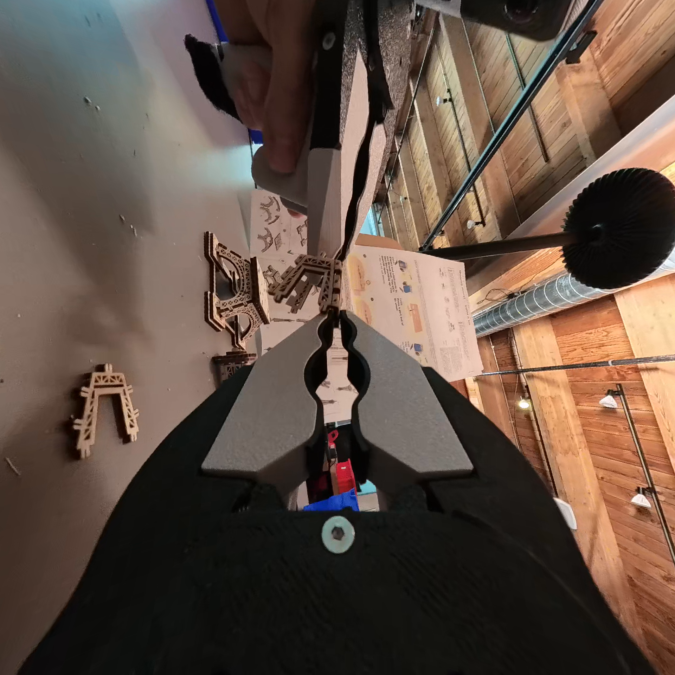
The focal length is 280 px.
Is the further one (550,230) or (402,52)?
(550,230)

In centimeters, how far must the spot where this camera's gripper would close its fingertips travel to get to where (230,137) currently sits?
39.8

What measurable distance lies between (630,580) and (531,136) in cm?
477.5

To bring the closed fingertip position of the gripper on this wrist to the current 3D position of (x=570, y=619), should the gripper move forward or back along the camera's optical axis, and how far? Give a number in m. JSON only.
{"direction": "back", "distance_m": 0.112}

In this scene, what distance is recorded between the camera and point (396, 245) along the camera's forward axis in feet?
1.946

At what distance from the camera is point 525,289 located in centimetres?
294.8

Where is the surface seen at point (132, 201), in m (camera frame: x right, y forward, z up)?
(-0.105, 0.145, 0.070)

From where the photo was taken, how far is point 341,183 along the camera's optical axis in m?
0.134

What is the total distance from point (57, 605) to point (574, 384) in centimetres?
406.5

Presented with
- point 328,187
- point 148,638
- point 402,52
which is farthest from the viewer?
point 402,52

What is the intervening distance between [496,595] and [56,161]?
0.171m

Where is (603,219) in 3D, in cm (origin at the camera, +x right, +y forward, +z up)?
(95.1, 101.4, 42.4)

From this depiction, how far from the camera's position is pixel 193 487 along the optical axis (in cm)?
6.0

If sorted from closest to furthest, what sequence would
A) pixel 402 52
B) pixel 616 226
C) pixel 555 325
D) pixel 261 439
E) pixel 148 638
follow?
pixel 148 638
pixel 261 439
pixel 402 52
pixel 616 226
pixel 555 325

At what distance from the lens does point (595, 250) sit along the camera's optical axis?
41.68 inches

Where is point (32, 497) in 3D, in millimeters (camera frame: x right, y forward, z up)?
(-83, 77, -43)

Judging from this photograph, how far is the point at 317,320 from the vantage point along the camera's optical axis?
12.0cm

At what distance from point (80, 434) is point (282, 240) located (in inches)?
15.03

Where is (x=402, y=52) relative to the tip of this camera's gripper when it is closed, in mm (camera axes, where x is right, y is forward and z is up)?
(36, 6, 145)

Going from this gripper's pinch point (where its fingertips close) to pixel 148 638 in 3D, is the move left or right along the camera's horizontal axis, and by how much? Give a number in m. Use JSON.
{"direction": "left", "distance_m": 0.026}

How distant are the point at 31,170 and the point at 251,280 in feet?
0.526

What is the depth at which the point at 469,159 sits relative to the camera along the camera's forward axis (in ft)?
14.292

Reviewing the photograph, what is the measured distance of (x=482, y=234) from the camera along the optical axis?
4.328 m

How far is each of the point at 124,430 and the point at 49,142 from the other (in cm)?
10.8

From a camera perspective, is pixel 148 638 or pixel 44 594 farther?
pixel 44 594

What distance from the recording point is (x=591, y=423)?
2.986 metres

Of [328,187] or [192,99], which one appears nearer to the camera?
[328,187]
